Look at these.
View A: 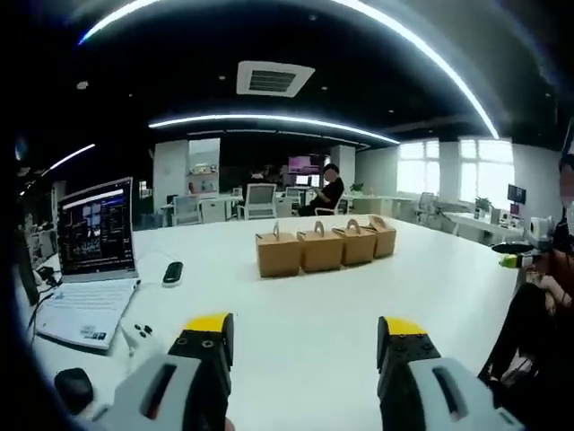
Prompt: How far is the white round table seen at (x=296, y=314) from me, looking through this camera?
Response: 1.0 feet

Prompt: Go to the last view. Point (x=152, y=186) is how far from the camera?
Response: 13.2 feet

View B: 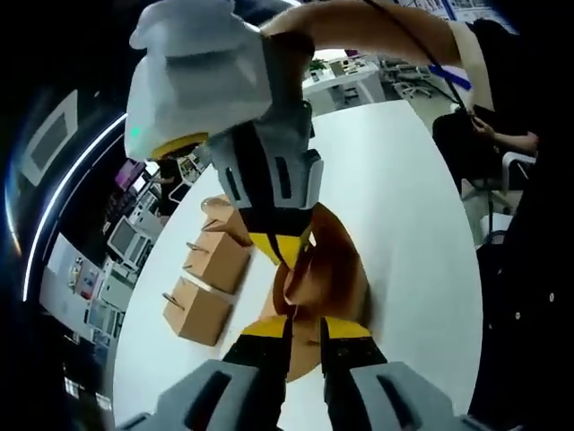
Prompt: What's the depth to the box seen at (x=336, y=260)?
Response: 0.5 feet

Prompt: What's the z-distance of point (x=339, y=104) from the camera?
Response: 8.5 feet

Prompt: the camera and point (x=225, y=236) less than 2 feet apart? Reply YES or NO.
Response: YES

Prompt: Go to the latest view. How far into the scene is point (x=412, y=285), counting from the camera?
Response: 0.7 feet

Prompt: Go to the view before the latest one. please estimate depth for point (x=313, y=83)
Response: 7.3 feet

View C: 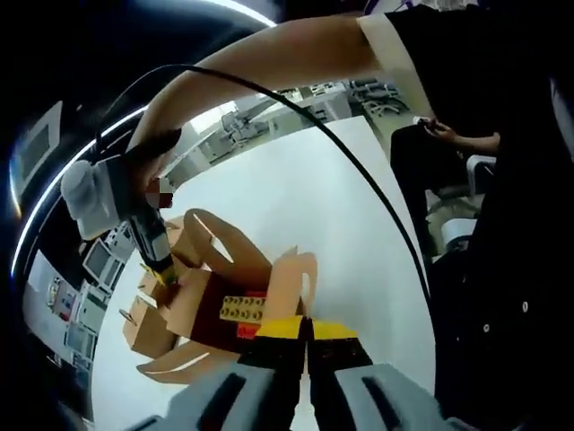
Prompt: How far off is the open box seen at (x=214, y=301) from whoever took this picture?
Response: 0.7 feet

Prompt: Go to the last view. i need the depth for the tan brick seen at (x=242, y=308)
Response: 0.7 feet

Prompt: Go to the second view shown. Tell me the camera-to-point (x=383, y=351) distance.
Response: 0.6 feet

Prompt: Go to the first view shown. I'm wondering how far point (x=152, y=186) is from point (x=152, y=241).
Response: 16.7 feet

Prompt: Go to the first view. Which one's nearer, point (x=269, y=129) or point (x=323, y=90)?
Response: point (x=323, y=90)

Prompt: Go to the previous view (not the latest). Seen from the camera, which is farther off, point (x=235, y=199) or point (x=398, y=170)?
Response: point (x=398, y=170)

